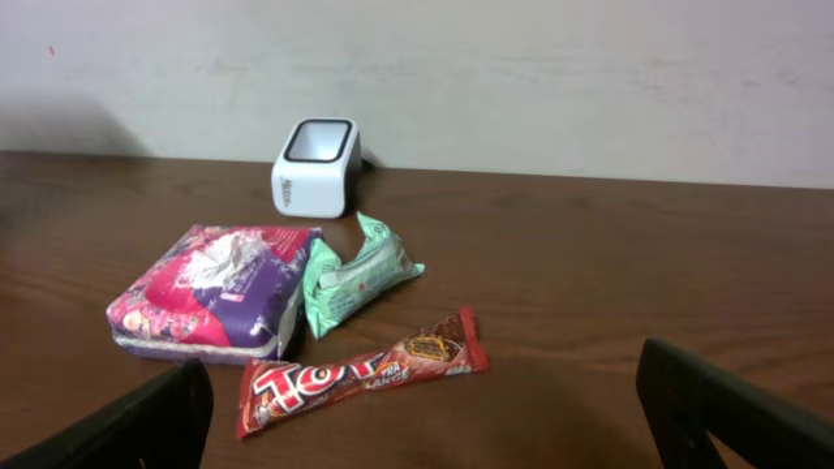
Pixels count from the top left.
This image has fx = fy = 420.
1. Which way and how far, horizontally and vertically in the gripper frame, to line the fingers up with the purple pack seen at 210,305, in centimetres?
14.0 cm to the left, 9.4 cm down
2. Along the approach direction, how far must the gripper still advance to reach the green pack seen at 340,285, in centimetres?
20.8 cm
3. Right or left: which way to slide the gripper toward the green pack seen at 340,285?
Left
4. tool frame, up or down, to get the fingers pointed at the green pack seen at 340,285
Down
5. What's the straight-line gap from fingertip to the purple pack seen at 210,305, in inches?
9.4 in
